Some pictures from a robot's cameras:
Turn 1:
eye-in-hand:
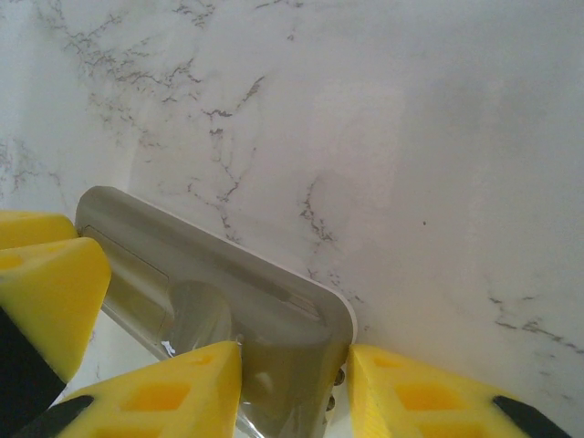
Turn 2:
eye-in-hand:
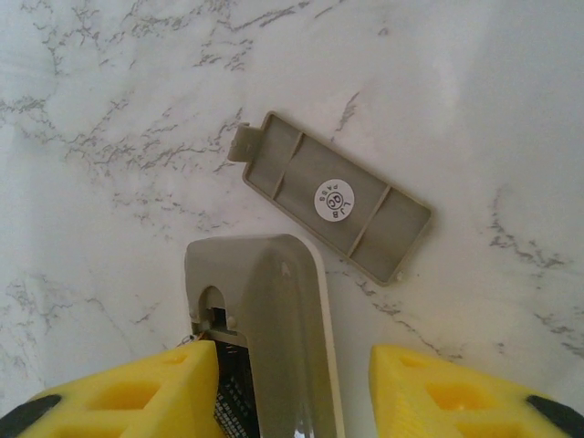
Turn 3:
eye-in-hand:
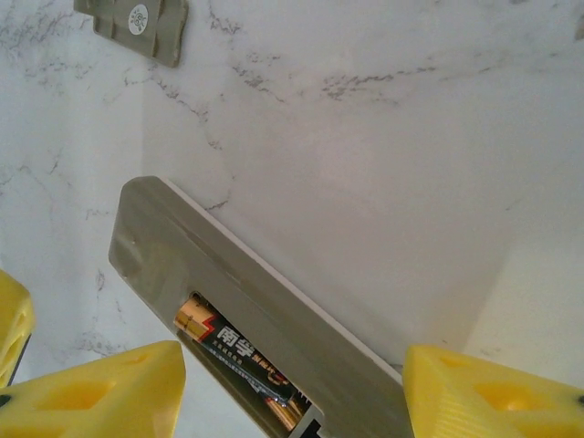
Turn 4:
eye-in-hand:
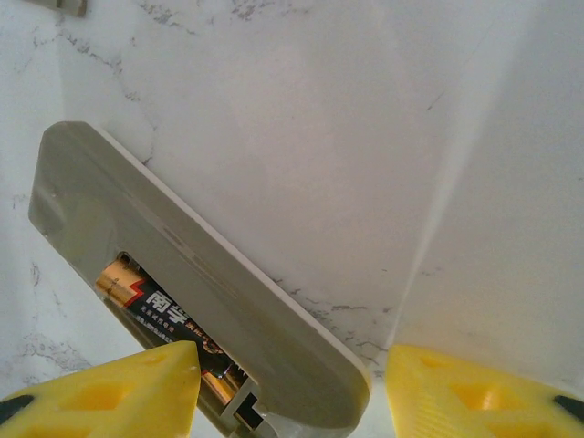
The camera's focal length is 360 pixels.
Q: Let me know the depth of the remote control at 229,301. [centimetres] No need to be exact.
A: approx. 9 cm
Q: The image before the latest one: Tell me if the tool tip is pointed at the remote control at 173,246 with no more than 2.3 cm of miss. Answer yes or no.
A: no
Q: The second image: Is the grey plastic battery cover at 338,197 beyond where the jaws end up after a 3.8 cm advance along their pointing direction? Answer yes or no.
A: no
